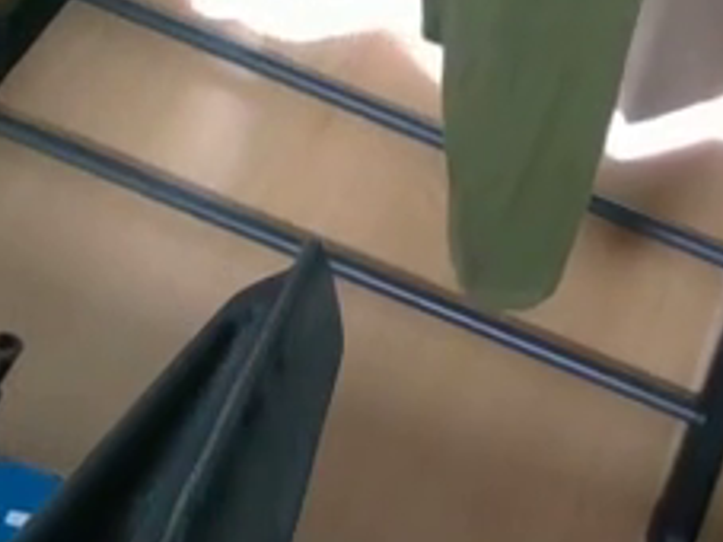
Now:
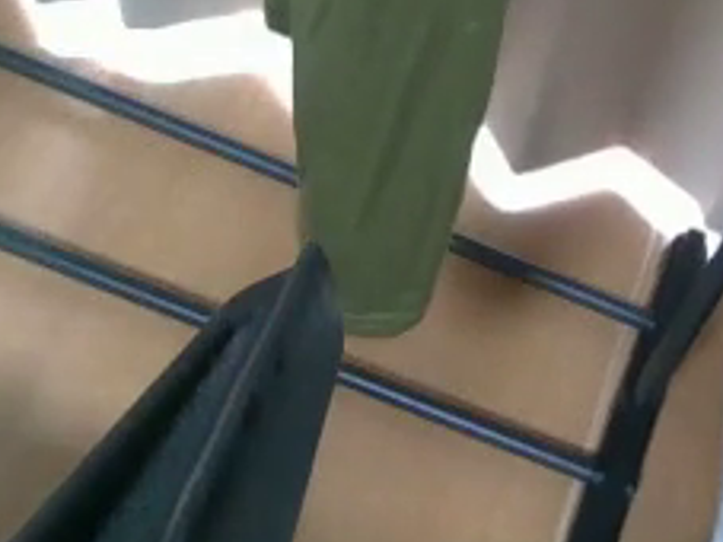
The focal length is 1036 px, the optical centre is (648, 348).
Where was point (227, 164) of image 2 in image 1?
[366, 123]
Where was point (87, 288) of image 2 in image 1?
[247, 241]
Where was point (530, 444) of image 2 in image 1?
[639, 387]
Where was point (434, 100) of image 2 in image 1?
[545, 125]
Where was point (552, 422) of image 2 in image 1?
[660, 364]
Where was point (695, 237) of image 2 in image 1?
out of view
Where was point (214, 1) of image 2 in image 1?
out of view
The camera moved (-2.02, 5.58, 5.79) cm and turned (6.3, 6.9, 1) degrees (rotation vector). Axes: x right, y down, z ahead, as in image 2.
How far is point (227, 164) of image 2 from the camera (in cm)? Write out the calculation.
Match in image 1: (366, 123)
Lens distortion: small
Without the rotation = (366, 123) rotated by (-6.3, -6.9, -1) degrees = (230, 239)
Disparity in y = 239 − 164 = 75 px
Pixels from centre = 239 − 348 = -109 px
Depth = (focal length × move down − pixels from centre × move ahead) ÷ disparity = (1036 × 5.58 − (-109) × 5.79) ÷ 75 = (5780.88 − (-631.11)) ÷ 75 = 6411.99 ÷ 75 = 85.5 cm
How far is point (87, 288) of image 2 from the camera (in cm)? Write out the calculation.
Match in image 1: (247, 241)
Lens distortion: too large to triangulate
Estimated depth ≈ 78.7 cm
